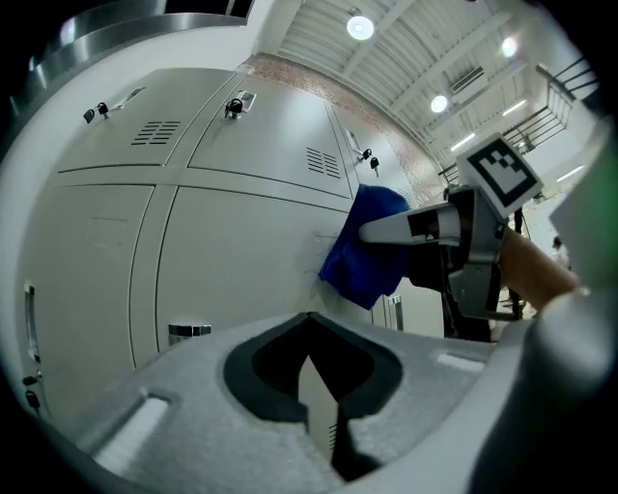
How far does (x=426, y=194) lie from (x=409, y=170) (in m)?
0.446

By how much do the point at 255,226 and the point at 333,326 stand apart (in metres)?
0.132

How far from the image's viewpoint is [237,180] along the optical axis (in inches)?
6.55

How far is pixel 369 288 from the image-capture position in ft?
0.481

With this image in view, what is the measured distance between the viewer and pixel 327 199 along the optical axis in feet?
0.738

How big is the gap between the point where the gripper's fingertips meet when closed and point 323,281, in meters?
0.070

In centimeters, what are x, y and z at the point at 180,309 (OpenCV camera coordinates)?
(-12.1, 6.0, 10.3)

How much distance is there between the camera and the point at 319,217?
0.205m

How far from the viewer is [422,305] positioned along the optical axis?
0.268 m

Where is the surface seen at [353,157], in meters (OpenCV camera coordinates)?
(0.106, -0.211, 0.311)

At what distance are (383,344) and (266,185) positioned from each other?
0.665 feet

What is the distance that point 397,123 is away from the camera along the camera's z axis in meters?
3.244

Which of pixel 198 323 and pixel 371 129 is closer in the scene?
pixel 198 323

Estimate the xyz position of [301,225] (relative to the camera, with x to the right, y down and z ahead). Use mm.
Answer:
(-10, -26, 189)

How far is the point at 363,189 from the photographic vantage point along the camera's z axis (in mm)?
158

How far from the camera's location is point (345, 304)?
18.2cm

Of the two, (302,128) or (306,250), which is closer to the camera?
(306,250)

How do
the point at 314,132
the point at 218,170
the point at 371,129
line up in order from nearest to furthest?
1. the point at 218,170
2. the point at 314,132
3. the point at 371,129

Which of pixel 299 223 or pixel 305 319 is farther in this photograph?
pixel 299 223

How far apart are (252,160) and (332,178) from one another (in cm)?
13.9

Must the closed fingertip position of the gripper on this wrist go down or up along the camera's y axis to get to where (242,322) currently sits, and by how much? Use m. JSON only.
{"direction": "down", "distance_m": 0.023}

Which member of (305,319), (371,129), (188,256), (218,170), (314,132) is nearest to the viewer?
(305,319)

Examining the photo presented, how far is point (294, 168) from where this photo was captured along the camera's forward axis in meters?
0.215

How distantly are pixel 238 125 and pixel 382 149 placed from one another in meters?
0.477

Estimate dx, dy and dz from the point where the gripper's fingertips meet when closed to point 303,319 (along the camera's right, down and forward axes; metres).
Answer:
(-0.012, -0.002, -0.016)

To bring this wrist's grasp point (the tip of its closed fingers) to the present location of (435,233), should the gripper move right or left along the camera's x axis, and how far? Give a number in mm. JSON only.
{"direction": "right", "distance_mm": 105}

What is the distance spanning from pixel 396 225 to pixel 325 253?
0.094 meters
